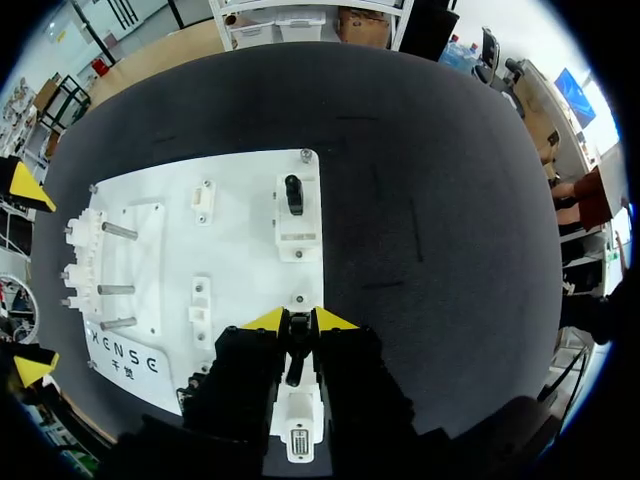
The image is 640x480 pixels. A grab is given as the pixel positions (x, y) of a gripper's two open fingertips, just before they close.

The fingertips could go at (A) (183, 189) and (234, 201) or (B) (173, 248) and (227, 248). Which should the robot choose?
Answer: A

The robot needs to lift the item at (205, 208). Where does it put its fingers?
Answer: [[188, 199], [223, 199]]

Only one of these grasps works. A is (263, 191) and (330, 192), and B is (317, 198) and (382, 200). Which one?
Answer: A

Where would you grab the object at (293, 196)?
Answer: [[270, 211], [322, 203]]

